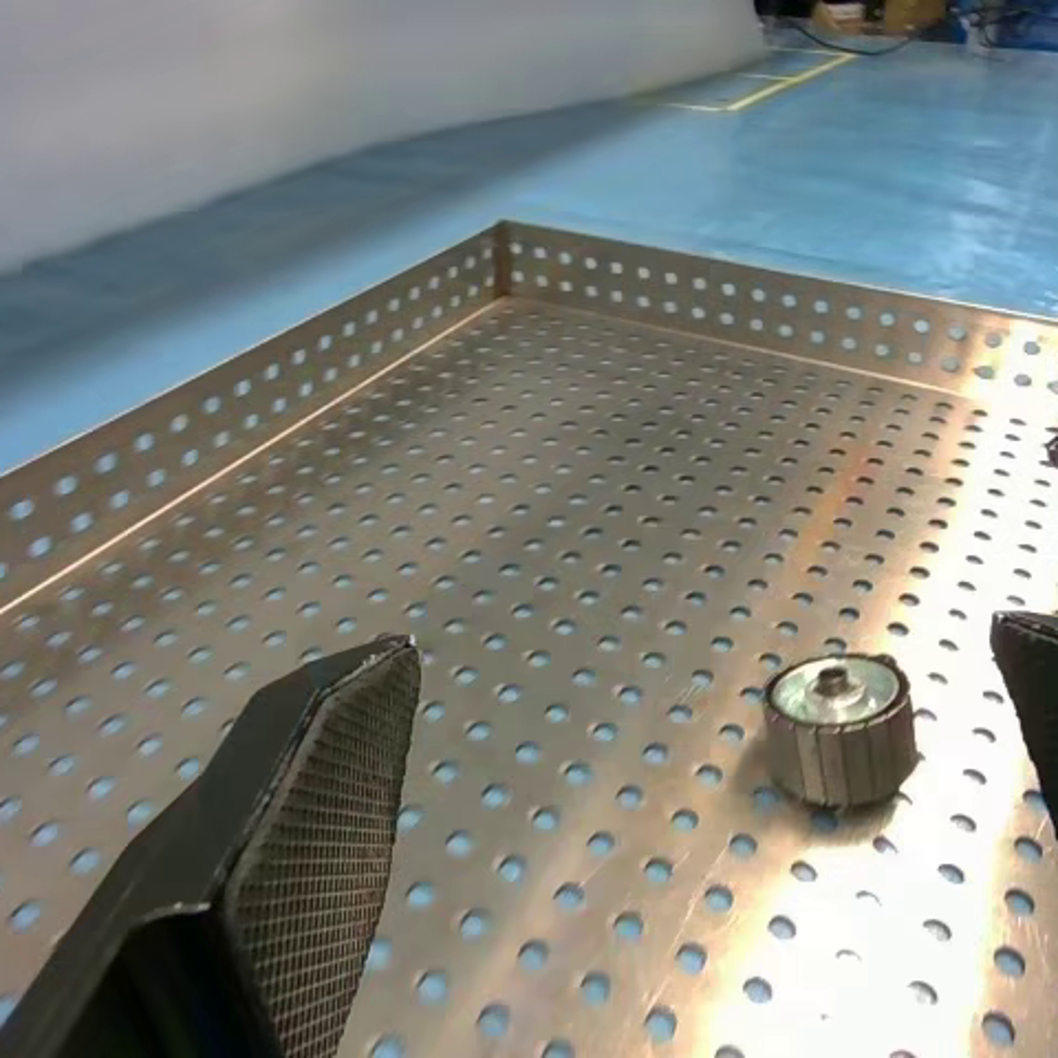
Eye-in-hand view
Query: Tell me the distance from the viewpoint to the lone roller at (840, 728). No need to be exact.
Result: 20 centimetres
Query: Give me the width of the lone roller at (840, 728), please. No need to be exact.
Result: 4 centimetres
